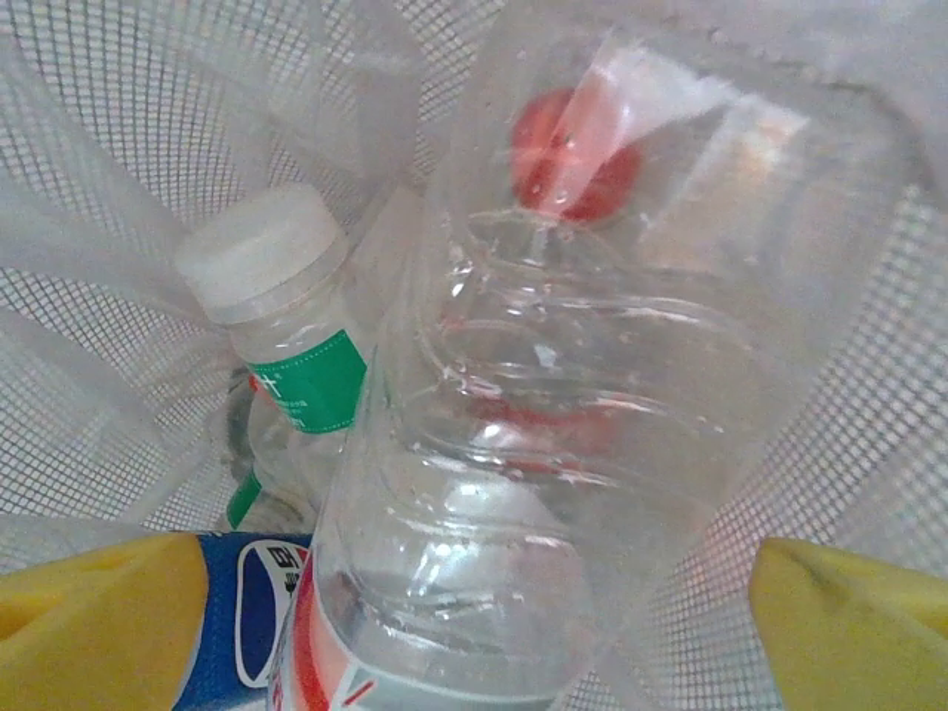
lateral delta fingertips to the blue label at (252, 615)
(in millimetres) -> left by 68 mm
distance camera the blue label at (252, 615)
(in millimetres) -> about 175 mm
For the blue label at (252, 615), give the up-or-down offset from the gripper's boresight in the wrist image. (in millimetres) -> down by 77 mm
